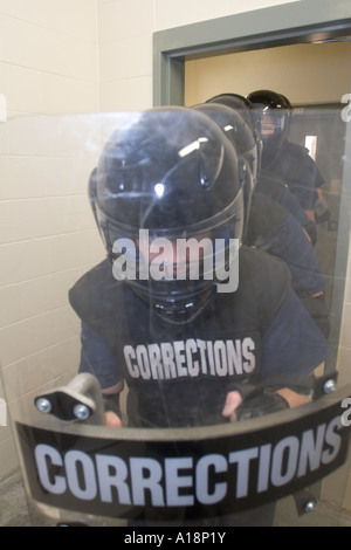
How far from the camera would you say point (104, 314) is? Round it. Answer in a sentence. Point (104, 314) sits about 0.98 m away.
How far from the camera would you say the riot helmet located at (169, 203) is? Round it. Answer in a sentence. The riot helmet located at (169, 203) sits about 0.84 m away.
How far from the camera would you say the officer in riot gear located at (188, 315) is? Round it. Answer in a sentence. The officer in riot gear located at (188, 315) sits about 0.97 m away.
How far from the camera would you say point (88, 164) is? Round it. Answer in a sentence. Point (88, 164) sits about 0.88 m away.
